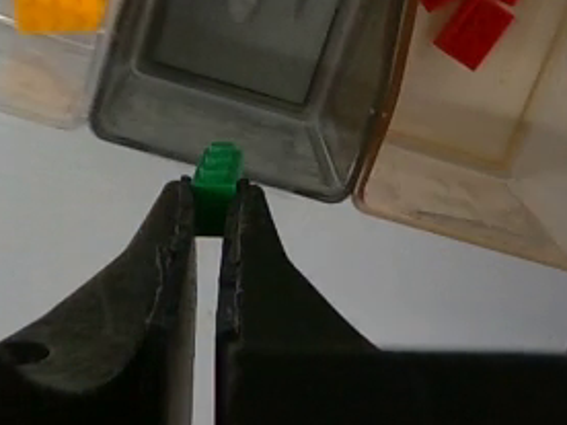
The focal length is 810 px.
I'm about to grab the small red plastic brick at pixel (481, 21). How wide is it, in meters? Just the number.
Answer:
0.019
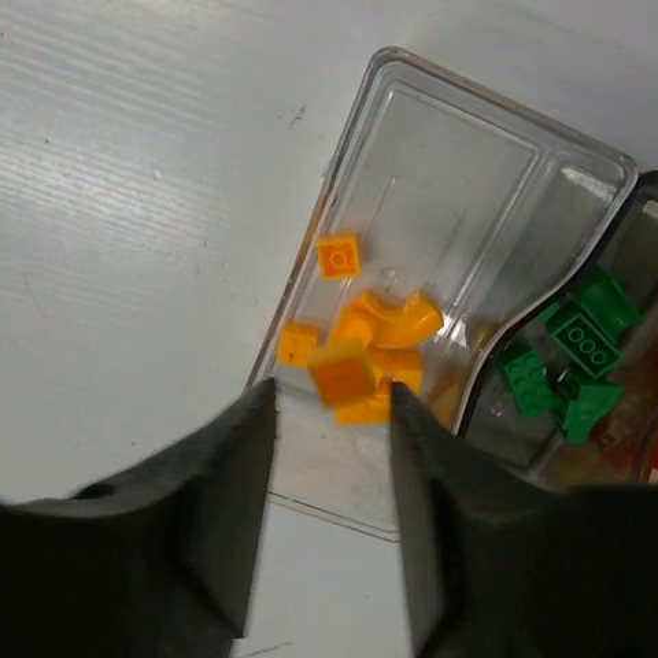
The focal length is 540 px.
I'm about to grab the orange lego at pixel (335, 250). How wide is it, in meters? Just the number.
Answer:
0.016
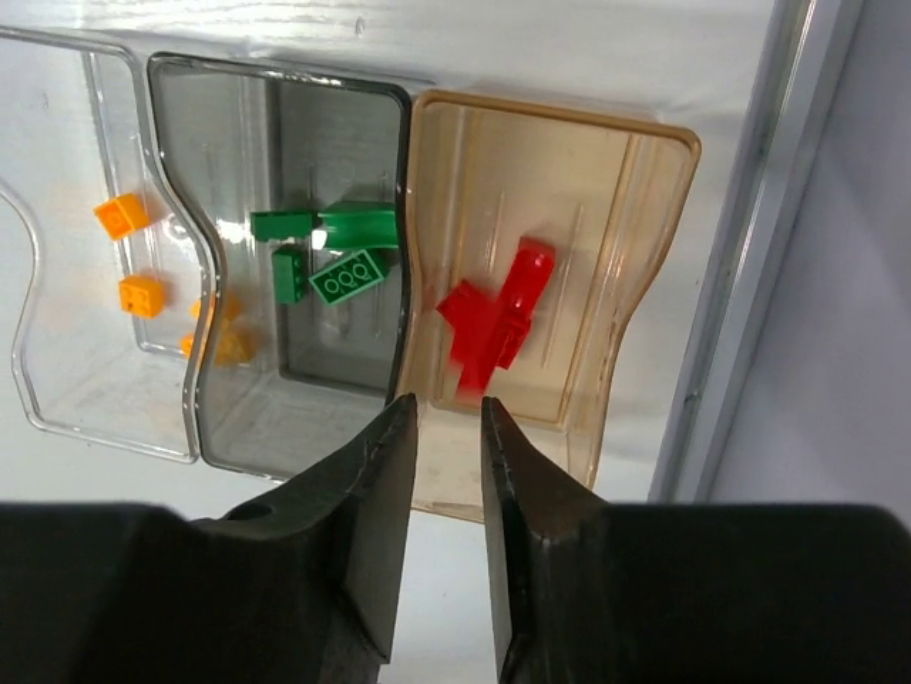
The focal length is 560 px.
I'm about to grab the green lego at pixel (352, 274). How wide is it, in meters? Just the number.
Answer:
0.016
